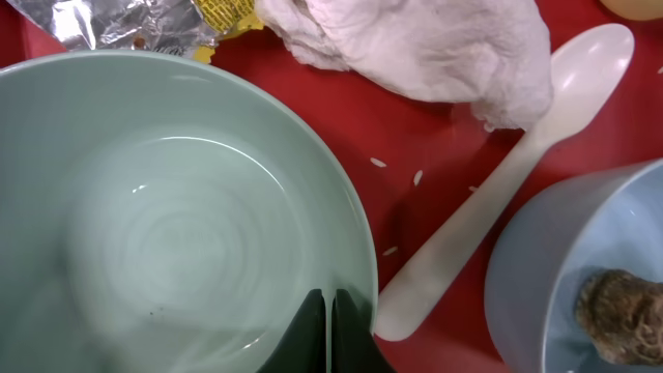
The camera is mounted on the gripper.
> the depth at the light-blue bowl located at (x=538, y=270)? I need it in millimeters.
108 millimeters
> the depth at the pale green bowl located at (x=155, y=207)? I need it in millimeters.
119 millimeters
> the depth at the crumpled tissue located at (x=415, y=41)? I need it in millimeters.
114 millimeters
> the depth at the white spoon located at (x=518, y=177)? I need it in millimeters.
135 millimeters
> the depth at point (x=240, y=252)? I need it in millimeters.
126 millimeters
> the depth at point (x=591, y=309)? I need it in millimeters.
142 millimeters
